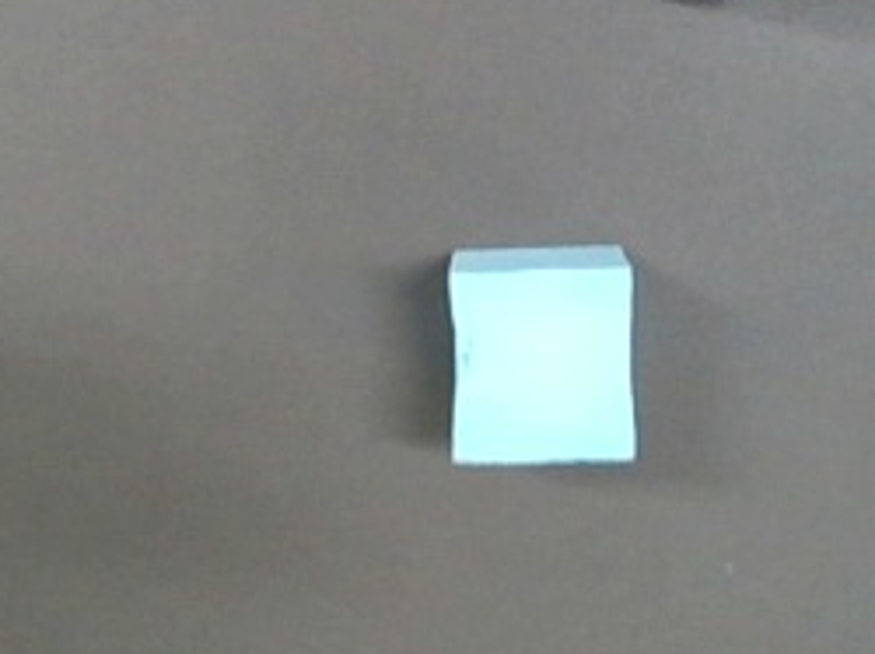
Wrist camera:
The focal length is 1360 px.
Could you tell me the width of the blue block at 540,316? Answer: Approximately 6cm.
